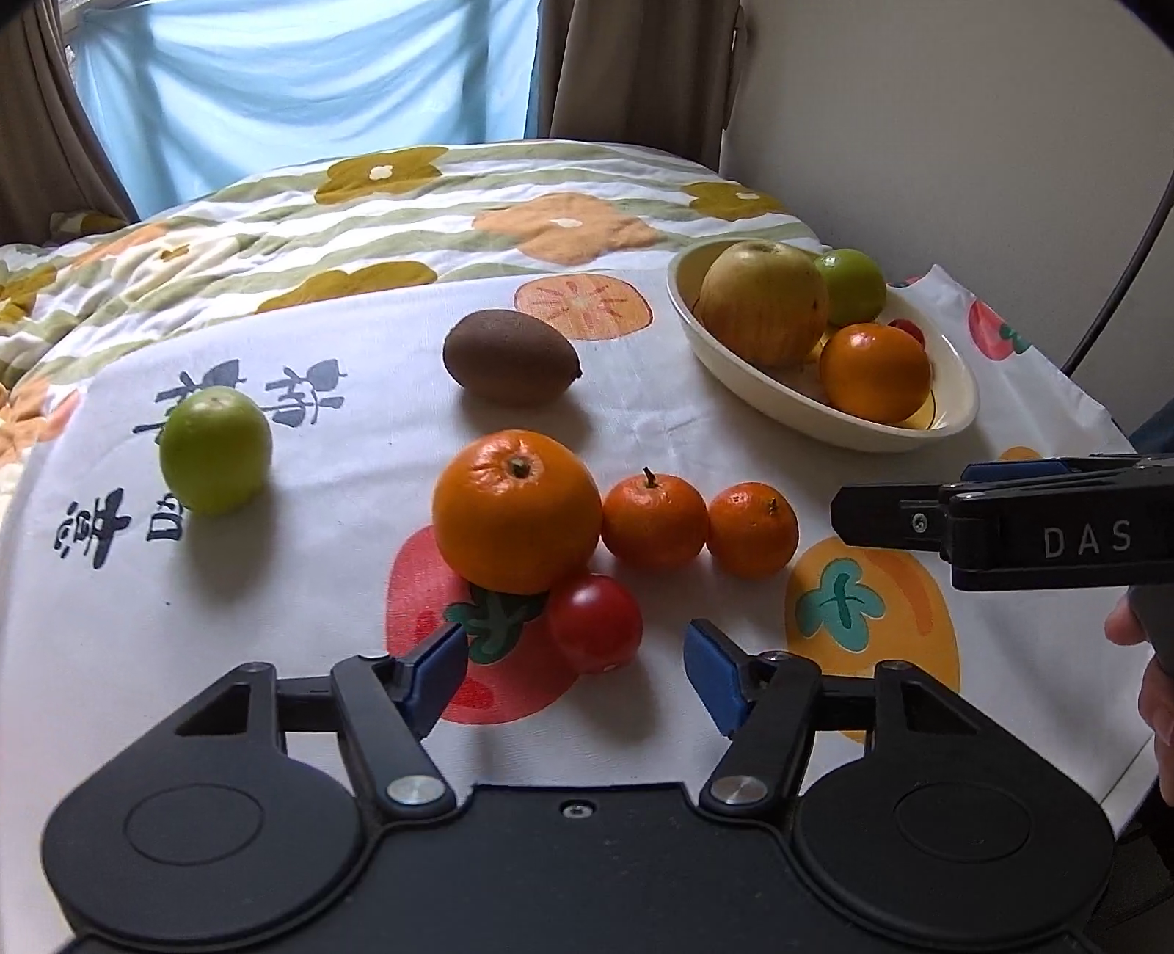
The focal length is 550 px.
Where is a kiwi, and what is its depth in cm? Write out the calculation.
Pixel: (503, 356)
Edges: (447, 335), (572, 382)
Size in pixels = sqrt((572 - 447)^2 + (382 - 335)^2) = 134 px
Physical size: about 6.2 cm
Distance = focal length * physical size / size in pixels = 550 * 6.2 / 134 = 25.4 cm
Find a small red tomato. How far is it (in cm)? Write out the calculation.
Pixel: (593, 617)
Edges: (572, 577), (617, 667)
Size in pixels = sqrt((617 - 572)^2 + (667 - 577)^2) = 101 px
Physical size: about 3.2 cm
Distance = focal length * physical size / size in pixels = 550 * 3.2 / 101 = 17.4 cm
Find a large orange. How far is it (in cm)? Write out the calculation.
Pixel: (515, 501)
Edges: (432, 512), (601, 512)
Size in pixels = 601 - 432 = 169 px
Physical size: about 5.5 cm
Distance = focal length * physical size / size in pixels = 550 * 5.5 / 169 = 17.9 cm
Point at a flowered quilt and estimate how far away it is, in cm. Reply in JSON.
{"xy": [275, 240], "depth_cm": 76.2}
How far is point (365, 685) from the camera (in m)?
0.09
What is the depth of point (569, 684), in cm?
17.4
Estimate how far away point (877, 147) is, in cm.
78.9
